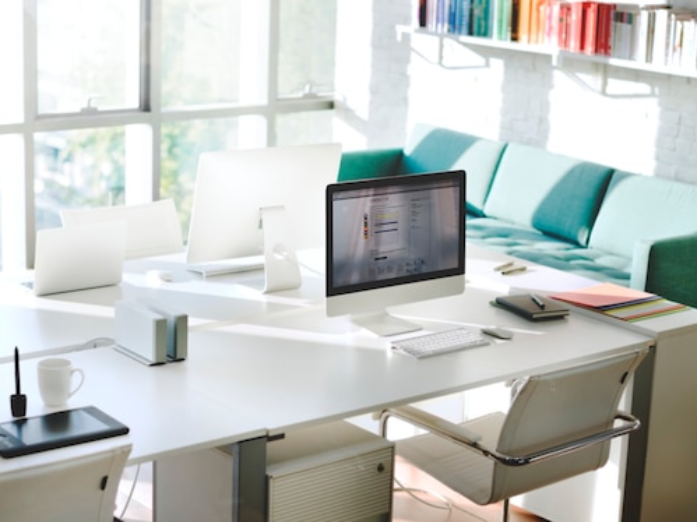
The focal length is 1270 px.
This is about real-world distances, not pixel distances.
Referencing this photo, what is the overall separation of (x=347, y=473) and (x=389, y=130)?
15.3ft

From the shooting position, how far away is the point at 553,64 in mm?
6575

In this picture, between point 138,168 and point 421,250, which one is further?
point 138,168

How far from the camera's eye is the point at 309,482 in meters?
3.20

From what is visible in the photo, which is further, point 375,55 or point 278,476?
point 375,55

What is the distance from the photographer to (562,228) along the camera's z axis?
6.26 metres

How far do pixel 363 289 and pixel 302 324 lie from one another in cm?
24

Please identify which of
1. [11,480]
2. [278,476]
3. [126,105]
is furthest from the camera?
[126,105]

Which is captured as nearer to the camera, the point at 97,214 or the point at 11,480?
the point at 11,480

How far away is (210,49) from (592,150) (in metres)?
2.28

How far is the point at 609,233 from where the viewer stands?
6.02m

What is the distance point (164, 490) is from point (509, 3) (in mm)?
3887

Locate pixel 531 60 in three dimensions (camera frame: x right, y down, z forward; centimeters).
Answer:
(98, -107, 678)

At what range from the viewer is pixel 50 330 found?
146 inches

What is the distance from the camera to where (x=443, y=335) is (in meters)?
3.83

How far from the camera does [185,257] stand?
457cm

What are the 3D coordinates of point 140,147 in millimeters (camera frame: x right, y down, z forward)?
(-1171, -640, 7094)

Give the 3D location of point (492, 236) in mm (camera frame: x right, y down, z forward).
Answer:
(718, -122, 6333)

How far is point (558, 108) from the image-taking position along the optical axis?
6.69m

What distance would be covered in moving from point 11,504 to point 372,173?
15.7 feet

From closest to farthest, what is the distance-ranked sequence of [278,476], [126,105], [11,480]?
[11,480] < [278,476] < [126,105]

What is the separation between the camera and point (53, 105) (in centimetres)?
665

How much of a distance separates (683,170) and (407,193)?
8.90 ft
